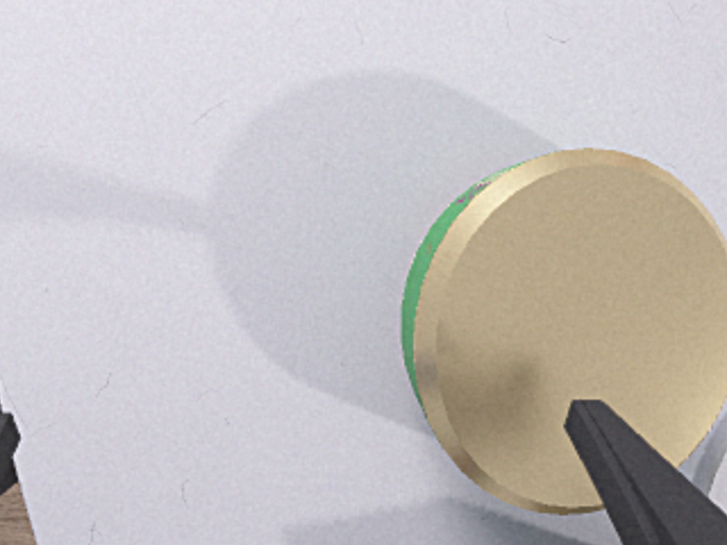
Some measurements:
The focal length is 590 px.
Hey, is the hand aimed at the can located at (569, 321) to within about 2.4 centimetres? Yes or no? no
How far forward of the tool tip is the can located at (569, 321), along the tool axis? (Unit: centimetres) 2.1 centimetres
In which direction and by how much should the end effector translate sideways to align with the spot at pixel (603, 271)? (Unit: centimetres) right 6.6 centimetres
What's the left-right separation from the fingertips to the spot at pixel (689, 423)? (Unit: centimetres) right 9.4 centimetres
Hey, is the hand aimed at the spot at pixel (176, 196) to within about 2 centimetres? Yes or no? no
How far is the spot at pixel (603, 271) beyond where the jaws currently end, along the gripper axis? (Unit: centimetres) 2.4 centimetres
